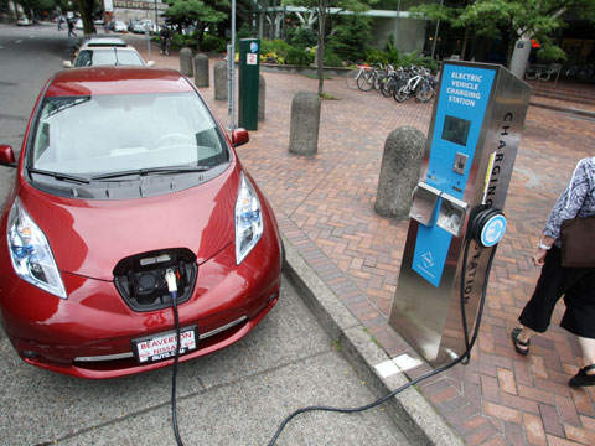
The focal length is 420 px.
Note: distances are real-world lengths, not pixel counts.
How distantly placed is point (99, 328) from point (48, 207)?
3.02 ft

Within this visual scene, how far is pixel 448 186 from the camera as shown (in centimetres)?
238

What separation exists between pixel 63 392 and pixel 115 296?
0.80 metres

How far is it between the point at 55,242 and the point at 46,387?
91 centimetres

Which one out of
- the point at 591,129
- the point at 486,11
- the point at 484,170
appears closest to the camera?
the point at 484,170

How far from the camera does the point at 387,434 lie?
7.84ft

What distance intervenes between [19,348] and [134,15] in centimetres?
7366

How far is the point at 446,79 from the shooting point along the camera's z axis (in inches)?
90.6

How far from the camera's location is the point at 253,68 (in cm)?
867

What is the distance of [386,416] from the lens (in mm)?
2504

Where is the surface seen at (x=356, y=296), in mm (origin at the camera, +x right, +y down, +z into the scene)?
(484, 605, 3404)

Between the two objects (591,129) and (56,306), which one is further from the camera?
(591,129)

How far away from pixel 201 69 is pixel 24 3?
247ft

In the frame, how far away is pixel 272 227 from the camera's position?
306cm

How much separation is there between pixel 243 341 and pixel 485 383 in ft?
5.37

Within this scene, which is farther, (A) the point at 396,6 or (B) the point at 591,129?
(A) the point at 396,6

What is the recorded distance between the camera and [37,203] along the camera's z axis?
8.65ft

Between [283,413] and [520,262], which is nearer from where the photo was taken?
[283,413]

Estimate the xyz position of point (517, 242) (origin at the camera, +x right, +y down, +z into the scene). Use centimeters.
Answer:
(245, 21, 459)

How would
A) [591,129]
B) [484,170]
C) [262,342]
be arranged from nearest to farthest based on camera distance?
1. [484,170]
2. [262,342]
3. [591,129]

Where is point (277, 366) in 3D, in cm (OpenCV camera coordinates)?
(-14, 97, 283)

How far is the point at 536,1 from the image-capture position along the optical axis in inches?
384

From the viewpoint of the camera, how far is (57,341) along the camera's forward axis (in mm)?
2201
